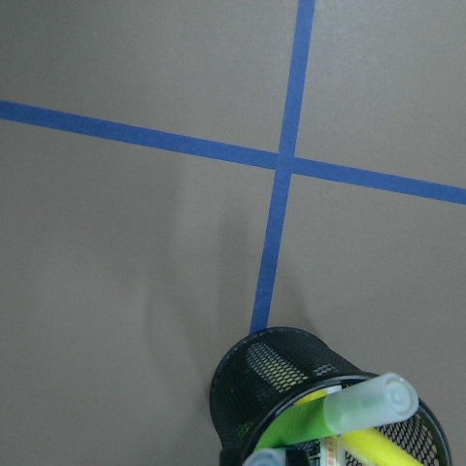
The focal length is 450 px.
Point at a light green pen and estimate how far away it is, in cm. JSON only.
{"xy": [382, 400], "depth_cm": 15.6}
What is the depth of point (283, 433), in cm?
20.0
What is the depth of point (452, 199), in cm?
28.3
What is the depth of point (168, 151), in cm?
25.6
